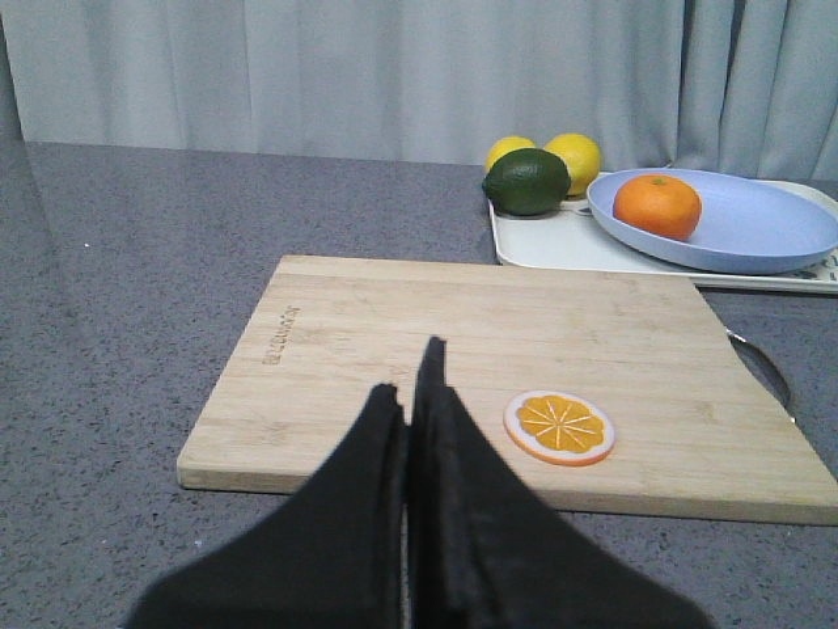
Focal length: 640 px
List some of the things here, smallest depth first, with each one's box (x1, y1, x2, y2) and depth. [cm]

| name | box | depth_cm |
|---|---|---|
| orange slice | [504, 391, 615, 467] | 34.3 |
| wooden cutting board | [177, 256, 838, 524] | 34.8 |
| orange fruit | [613, 174, 702, 241] | 56.0 |
| white tray | [488, 181, 838, 294] | 61.5 |
| green avocado | [482, 148, 571, 216] | 62.5 |
| light blue plate | [588, 169, 838, 275] | 65.5 |
| yellow lemon | [543, 134, 601, 197] | 68.4 |
| yellow lemon | [484, 135, 537, 172] | 70.5 |

